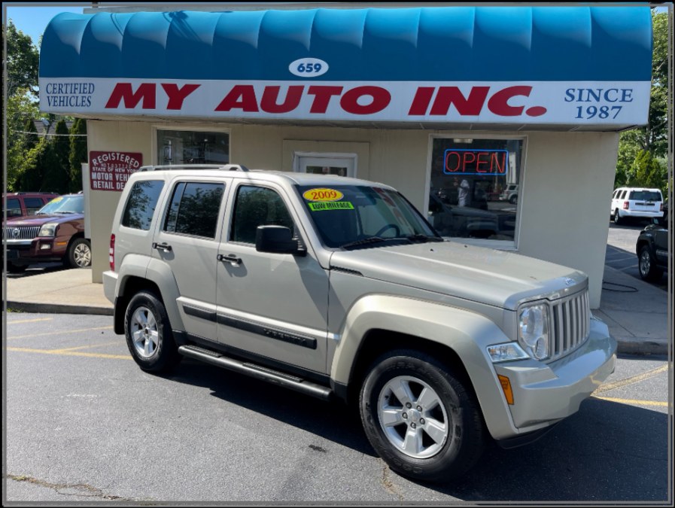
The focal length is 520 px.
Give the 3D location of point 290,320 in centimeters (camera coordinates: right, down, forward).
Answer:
(-37, 52, 398)

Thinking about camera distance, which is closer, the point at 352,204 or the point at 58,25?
the point at 352,204

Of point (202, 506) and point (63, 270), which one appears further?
point (63, 270)

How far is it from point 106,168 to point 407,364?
803cm

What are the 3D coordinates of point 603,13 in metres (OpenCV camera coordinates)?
(3.67, -3.32, 7.10)

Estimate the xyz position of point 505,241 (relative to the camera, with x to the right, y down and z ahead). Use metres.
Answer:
(2.82, -0.21, 8.65)

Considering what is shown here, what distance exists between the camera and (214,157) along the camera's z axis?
9484 mm

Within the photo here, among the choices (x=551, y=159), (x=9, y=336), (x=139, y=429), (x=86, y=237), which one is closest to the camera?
(x=139, y=429)

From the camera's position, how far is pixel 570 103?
705 centimetres

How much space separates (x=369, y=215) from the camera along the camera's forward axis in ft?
14.7

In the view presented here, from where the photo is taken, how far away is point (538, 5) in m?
7.43

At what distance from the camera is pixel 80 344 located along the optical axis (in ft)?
21.0

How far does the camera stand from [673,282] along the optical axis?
3.24 meters

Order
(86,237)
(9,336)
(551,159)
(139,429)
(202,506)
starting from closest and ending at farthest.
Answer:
1. (202,506)
2. (139,429)
3. (9,336)
4. (551,159)
5. (86,237)

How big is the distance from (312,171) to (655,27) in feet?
95.1

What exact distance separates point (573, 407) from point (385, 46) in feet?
19.2

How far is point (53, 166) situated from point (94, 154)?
24.3 m

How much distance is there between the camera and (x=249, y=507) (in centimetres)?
307

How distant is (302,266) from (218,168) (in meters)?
1.72

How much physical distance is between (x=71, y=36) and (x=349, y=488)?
8.38 m

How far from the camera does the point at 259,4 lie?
8.82 metres

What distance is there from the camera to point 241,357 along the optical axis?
441cm

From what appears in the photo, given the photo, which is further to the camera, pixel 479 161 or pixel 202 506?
pixel 479 161
